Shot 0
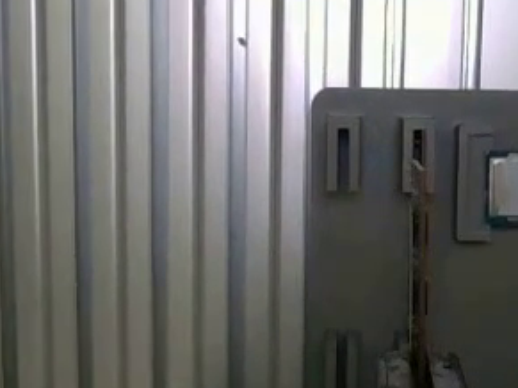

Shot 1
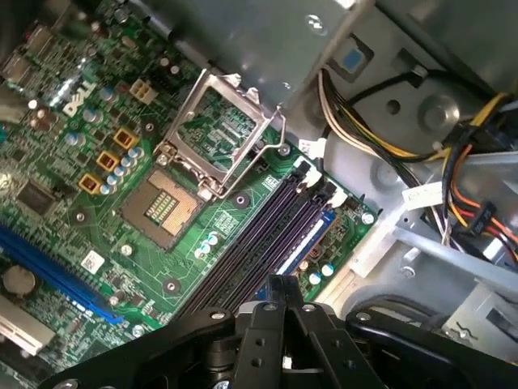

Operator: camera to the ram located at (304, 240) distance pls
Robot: 19.9 cm
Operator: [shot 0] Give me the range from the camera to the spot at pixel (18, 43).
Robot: 37.0 cm
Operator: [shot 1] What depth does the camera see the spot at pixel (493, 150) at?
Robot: 15.6 cm
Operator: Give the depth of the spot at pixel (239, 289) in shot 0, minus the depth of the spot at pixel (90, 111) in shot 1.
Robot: 17.7 cm
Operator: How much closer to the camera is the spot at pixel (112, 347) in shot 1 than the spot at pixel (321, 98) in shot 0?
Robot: 13.0 cm
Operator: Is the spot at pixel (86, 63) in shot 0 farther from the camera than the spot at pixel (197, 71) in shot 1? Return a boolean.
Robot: True
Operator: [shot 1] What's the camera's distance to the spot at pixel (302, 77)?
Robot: 11.9 cm
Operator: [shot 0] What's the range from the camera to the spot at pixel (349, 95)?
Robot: 34.5 cm
